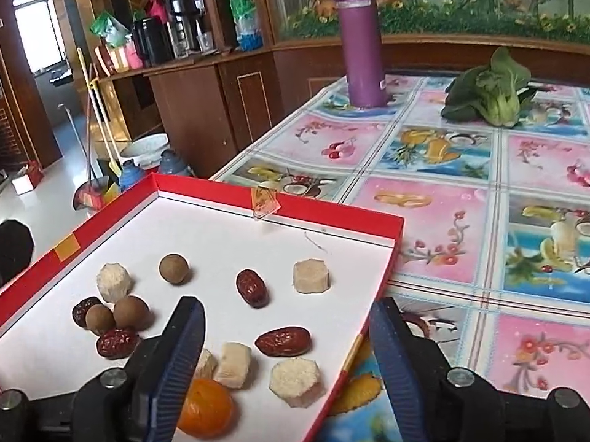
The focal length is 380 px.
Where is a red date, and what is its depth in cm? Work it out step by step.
Location: (252, 288)
Edges: (241, 270), (262, 306)
Size in pixels = √((262 - 241)² + (306 - 270)²) = 42 px
Physical size ≈ 2.8 cm
Distance = focal length · physical size / size in pixels = 380 · 2.8 / 42 = 25.3 cm
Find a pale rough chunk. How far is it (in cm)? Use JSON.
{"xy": [310, 274], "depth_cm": 25.2}
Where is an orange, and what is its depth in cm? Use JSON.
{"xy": [207, 409], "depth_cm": 16.2}
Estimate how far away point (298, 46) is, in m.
1.399
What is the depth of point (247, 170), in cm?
42.6
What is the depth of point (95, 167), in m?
2.210
